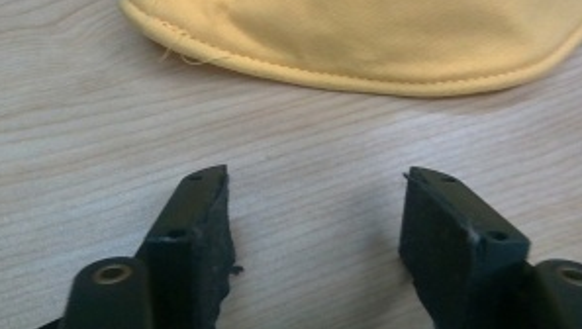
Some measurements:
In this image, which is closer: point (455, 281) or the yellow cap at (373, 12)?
Should be point (455, 281).
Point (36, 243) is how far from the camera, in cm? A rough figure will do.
The camera is 11cm from point (36, 243).
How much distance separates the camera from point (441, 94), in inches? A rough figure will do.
Point (441, 94) sits about 5in away.
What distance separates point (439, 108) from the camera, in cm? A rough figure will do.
About 13cm.
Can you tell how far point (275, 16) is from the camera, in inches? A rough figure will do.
Estimated at 5in.
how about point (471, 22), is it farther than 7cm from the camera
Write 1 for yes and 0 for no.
1
